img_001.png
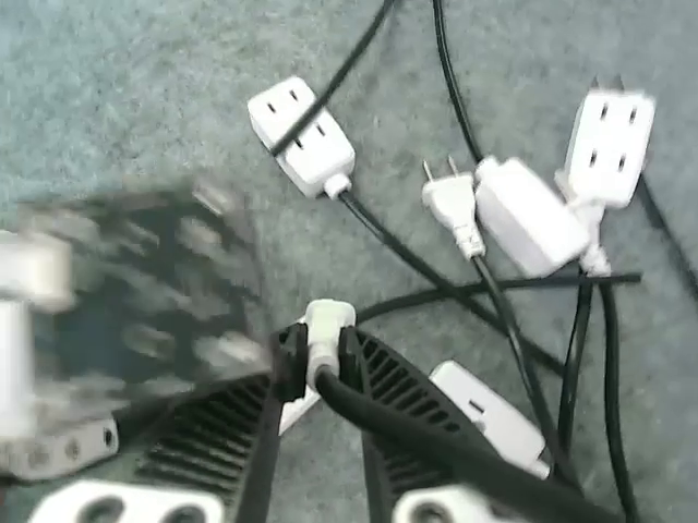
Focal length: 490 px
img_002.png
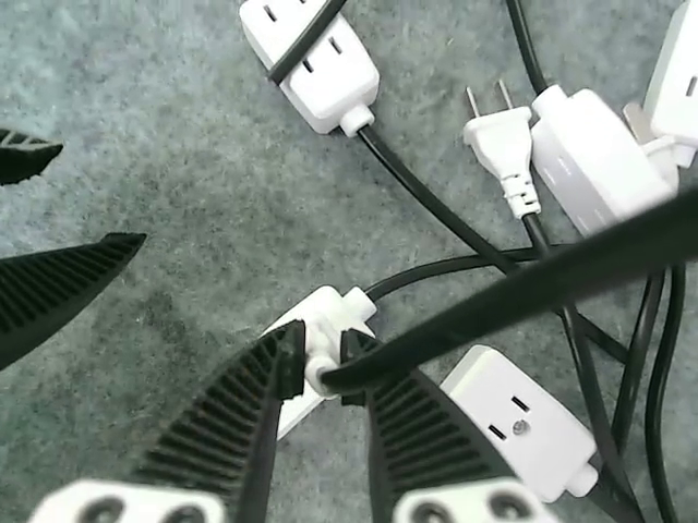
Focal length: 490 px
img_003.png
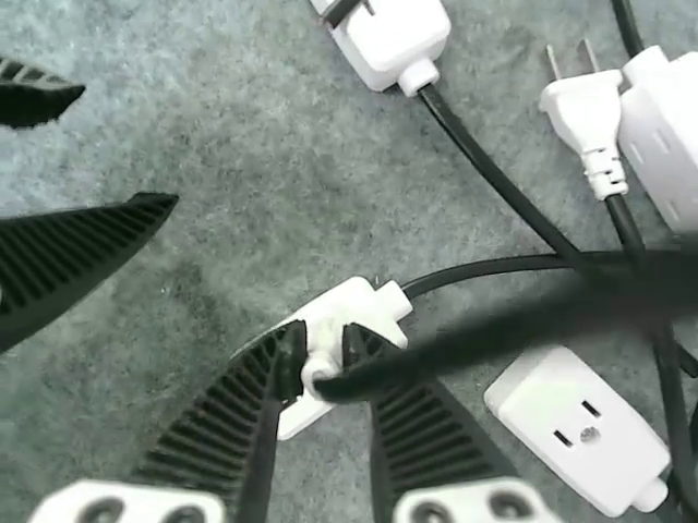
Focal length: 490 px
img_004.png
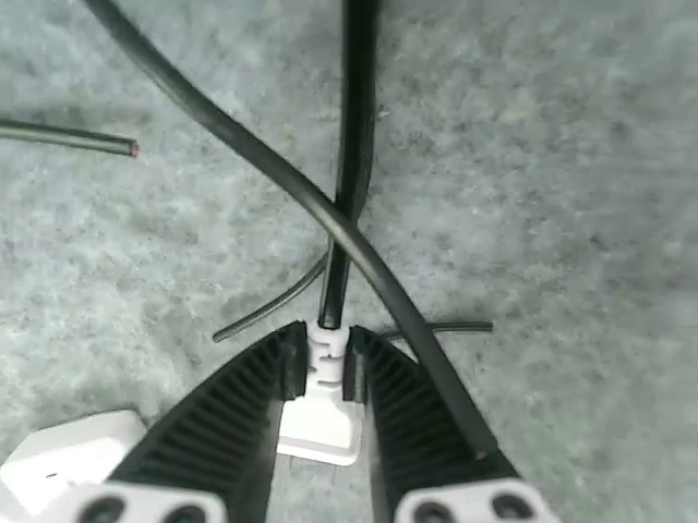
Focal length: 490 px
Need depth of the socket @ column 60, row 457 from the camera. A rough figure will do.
17 cm

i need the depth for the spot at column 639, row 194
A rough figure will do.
15 cm

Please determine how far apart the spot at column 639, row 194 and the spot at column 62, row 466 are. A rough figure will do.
21 cm

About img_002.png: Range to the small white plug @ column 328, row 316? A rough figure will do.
16 cm

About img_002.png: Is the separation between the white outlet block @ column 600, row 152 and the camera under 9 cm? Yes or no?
no

